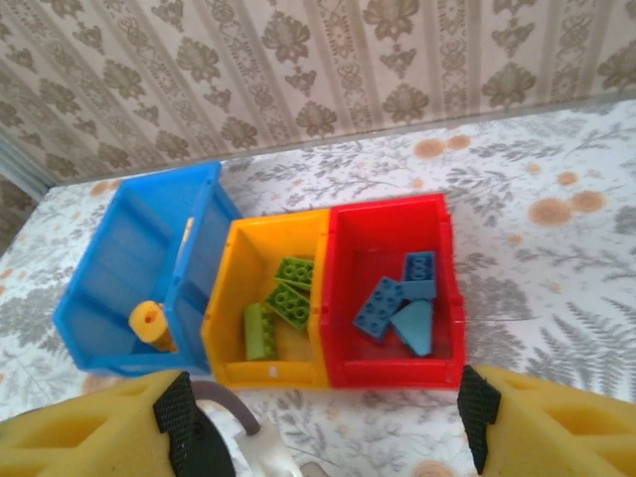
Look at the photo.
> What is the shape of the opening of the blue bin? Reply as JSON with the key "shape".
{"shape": "rectangular"}
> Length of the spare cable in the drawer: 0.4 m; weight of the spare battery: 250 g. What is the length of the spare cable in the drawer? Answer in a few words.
0.4 m
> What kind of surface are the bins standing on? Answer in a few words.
a white surface with a floral pattern
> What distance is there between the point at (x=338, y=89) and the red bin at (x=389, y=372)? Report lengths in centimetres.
Close to 41.3 cm.
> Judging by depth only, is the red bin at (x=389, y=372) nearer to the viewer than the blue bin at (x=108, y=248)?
Yes.
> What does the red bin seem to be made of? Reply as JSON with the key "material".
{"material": "plastic"}
